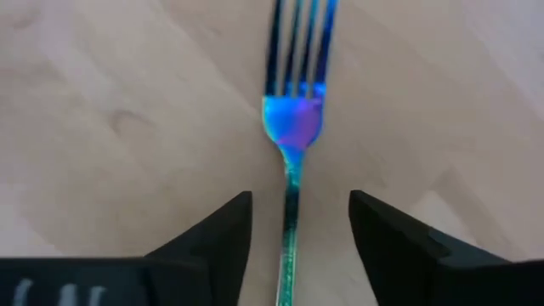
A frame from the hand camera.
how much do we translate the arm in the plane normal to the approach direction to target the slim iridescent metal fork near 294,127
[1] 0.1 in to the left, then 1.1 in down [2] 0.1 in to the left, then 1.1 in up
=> 2
